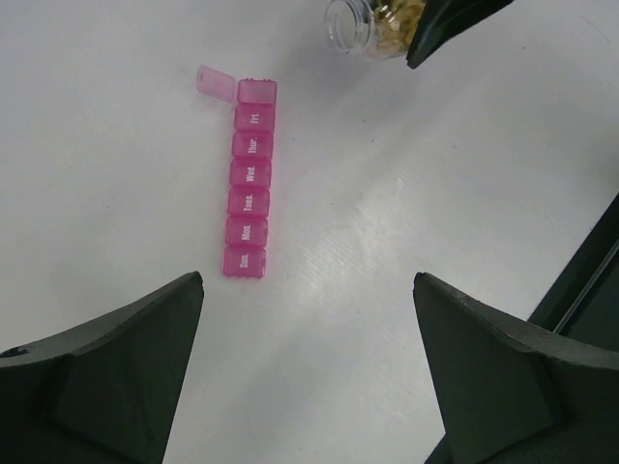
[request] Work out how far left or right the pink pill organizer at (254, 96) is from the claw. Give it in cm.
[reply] left by 5.5 centimetres
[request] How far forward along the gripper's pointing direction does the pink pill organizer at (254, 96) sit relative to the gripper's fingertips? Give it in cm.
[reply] ~26.7 centimetres
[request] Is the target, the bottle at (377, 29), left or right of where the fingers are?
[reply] right
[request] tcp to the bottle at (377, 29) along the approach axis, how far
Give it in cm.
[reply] ~18.8 centimetres
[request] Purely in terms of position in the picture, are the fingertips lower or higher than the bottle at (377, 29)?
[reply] lower
